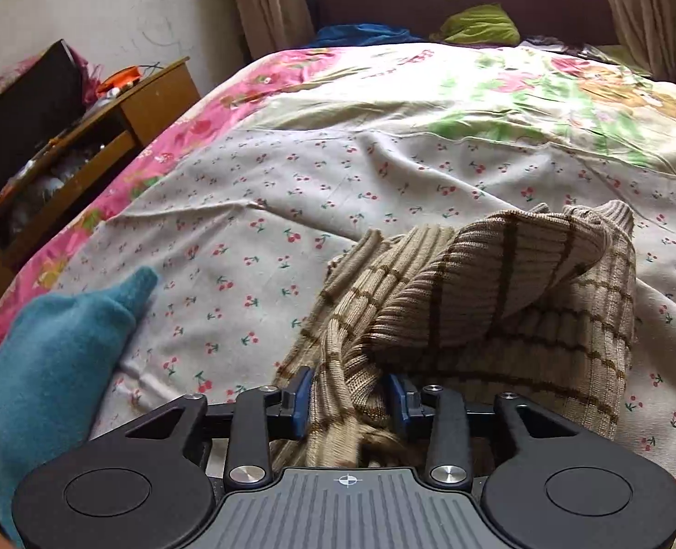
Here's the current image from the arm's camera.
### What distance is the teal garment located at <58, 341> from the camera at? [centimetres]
23.0 cm or so.

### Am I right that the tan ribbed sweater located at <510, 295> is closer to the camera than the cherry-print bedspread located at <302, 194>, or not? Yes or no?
Yes

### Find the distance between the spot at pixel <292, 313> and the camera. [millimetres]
The camera is 266 mm from the spot at pixel <292, 313>.

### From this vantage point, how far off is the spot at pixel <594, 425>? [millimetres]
Approximately 98 mm.

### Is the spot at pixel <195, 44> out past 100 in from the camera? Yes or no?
No

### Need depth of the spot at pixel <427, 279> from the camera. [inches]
About 5.1 in from the camera.

